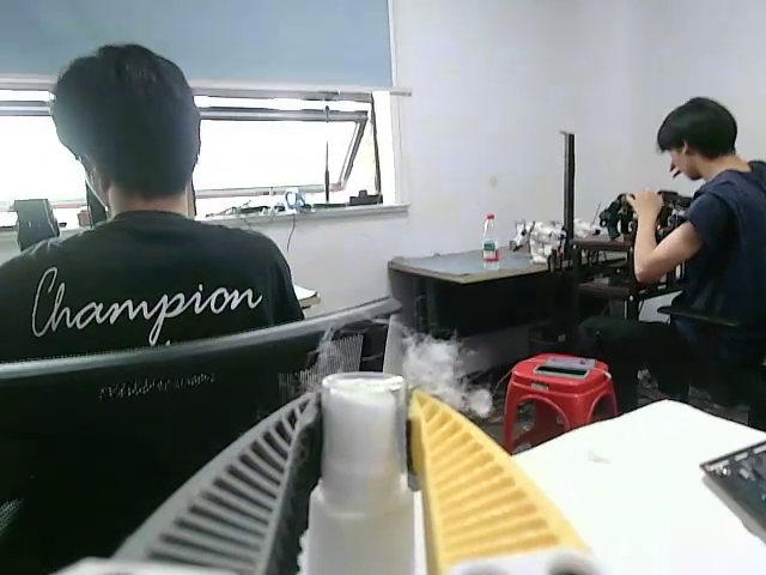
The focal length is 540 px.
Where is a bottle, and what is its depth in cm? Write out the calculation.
Location: (491, 246)
Edges: (489, 215), (491, 270)
Apparent size = sqrt((491 - 489)^2 + (270 - 215)^2) = 55 px
Real size ≈ 20.5 cm
Depth = focal length * real size / apparent size = 540 * 20.5 / 55 = 201.3 cm
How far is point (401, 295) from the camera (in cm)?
231.6
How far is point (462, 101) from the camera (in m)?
2.345
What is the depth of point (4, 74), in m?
1.570
